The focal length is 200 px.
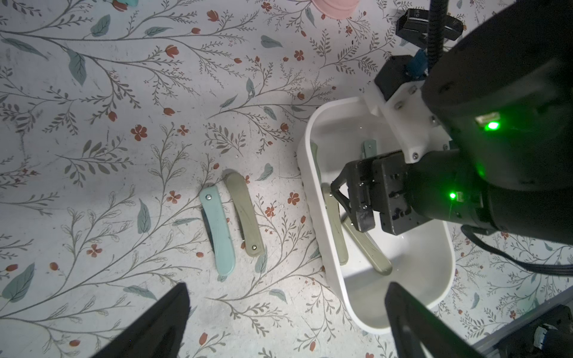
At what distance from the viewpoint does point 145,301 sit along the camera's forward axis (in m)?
0.213

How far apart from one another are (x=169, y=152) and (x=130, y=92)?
0.257 feet

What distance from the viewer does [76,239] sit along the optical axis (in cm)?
20.4

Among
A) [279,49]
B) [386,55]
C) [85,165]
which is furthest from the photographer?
[386,55]

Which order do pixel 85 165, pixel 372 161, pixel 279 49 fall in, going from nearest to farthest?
pixel 372 161
pixel 85 165
pixel 279 49

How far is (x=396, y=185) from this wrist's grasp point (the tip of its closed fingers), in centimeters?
13.5

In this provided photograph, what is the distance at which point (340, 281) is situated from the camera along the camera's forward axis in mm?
209

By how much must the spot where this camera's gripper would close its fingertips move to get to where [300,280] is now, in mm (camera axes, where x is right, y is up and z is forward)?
(18, -73, 166)

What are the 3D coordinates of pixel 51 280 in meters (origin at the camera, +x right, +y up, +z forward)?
(-0.228, -0.093, 0.195)

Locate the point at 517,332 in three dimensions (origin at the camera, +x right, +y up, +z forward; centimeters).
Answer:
(40.6, -25.2, 35.0)

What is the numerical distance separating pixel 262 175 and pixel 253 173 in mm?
12

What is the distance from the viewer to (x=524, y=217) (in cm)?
10.6

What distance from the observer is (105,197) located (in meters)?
0.215

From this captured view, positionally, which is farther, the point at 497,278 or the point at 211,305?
the point at 497,278

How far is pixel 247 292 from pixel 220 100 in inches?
9.00

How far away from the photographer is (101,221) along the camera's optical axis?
212 millimetres

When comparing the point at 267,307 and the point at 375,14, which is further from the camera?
the point at 375,14

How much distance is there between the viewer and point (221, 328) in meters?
0.230

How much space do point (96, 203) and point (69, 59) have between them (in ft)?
0.505

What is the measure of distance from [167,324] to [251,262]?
17.5cm

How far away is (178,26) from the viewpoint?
0.260m

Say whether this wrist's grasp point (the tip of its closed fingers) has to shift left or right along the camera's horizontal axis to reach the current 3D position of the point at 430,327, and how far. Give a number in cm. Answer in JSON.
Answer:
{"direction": "right", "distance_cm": 4.9}

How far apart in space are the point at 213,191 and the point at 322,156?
0.513 feet

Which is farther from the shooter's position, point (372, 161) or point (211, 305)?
point (211, 305)

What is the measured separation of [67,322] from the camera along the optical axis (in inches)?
7.62

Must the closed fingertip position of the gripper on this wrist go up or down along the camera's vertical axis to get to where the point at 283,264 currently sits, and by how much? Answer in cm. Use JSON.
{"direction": "down", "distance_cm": 5.3}

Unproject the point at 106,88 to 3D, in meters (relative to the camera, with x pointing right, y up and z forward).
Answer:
(-0.205, 0.096, 0.228)
